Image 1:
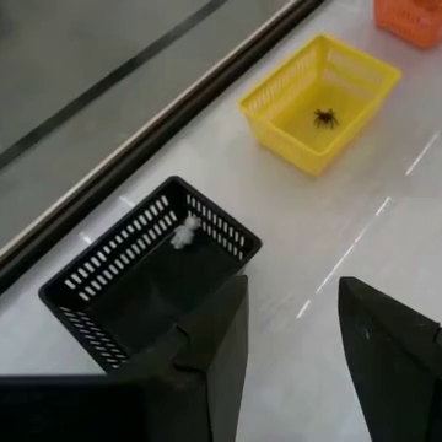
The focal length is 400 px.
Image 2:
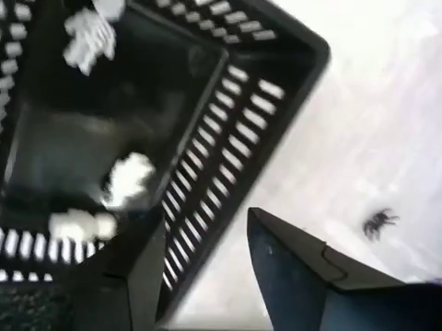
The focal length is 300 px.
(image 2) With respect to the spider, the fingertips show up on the left side of the frame.
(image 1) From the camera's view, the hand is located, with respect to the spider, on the left.
